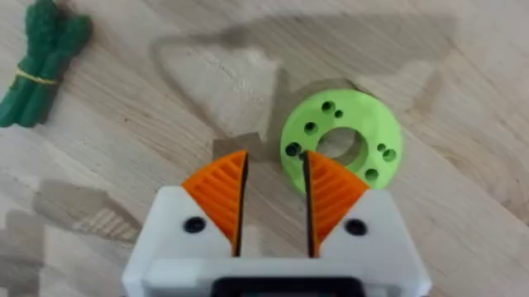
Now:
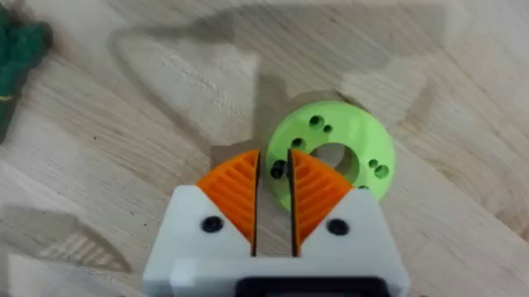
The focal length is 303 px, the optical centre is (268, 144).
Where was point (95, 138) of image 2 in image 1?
[126, 120]
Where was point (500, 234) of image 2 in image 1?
[507, 223]
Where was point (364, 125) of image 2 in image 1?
[374, 112]
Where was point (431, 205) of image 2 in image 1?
[438, 192]
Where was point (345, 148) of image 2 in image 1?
[355, 133]
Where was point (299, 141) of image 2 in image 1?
[311, 125]
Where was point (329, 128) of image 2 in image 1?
[340, 113]
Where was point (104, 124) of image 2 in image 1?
[134, 107]
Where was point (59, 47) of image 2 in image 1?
[98, 38]
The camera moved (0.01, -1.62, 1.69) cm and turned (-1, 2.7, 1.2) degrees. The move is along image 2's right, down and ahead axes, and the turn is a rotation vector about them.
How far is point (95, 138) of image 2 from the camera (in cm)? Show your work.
Same point in image 1: (126, 120)
Lens distortion: small
Corrected for the turn = (126, 120) rotated by (1, -2.7, -1.2) degrees = (107, 117)
Disparity in y = 117 - 138 = -21 px
Pixels from centre = 117 - 144 = -27 px
Depth = (focal length · move down - pixels from centre · move ahead) / disparity = (303 · (-1.62) - (-27) · 1.69) / (-21) = (-490.86 - (-45.63)) / (-21) = -445.23 / (-21) = 21.2 cm
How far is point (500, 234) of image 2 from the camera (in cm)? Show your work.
Same point in image 1: (507, 223)
Lens distortion: small
Corrected for the turn = (507, 223) rotated by (1, -2.7, -1.2) degrees = (485, 210)
Disparity in y = 210 - 234 = -24 px
Pixels from centre = 210 - 144 = 66 px
Depth = (focal length · move down - pixels from centre · move ahead) / disparity = (303 · (-1.62) - 66 · 1.69) / (-24) = (-490.86 - 111.54) / (-24) = -602.4 / (-24) = 25.1 cm
